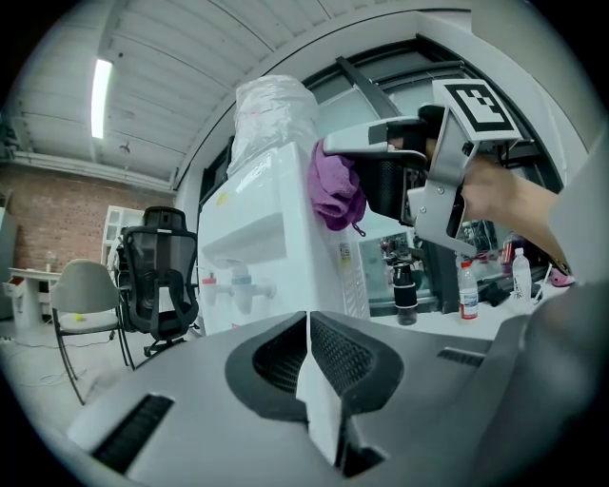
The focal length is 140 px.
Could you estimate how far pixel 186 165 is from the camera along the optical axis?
2.017m

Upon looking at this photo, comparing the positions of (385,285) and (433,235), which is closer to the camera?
(433,235)

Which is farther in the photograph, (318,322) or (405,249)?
(405,249)

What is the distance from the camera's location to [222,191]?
23.3 centimetres

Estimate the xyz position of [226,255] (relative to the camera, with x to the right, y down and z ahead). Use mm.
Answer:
(-154, 24, 259)

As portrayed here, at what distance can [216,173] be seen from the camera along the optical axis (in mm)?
2077

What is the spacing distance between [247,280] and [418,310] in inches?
28.79

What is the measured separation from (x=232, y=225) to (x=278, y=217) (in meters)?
0.084

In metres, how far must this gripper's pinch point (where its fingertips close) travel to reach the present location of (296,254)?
0.055

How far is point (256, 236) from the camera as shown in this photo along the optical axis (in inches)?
8.17

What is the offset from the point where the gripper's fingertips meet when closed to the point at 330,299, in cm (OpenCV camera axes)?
(2.0, 1.0, 4.4)

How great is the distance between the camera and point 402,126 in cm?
9.0

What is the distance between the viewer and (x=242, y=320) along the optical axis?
22.9cm

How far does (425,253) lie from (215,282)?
2.862 ft

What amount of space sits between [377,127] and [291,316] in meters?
0.175

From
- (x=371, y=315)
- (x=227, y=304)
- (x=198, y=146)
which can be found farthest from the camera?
(x=198, y=146)

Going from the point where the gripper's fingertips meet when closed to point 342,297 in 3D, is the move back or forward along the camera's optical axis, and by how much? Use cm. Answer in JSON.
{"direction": "forward", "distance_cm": 7.8}

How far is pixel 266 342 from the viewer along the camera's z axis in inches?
2.57

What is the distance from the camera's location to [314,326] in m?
0.098

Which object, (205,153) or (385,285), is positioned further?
(205,153)

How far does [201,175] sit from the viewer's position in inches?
81.11

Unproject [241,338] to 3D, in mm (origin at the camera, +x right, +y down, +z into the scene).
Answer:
(-37, 54, 69)

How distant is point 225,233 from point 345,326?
0.691 ft

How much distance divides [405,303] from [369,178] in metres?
0.549

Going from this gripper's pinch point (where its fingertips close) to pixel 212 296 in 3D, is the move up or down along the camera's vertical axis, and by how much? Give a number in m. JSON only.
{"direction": "down", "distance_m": 0.039}

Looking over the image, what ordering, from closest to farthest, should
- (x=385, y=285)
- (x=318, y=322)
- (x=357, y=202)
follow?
1. (x=318, y=322)
2. (x=357, y=202)
3. (x=385, y=285)

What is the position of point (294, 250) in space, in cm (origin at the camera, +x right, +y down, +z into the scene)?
(-1.2, 0.7, 14.2)
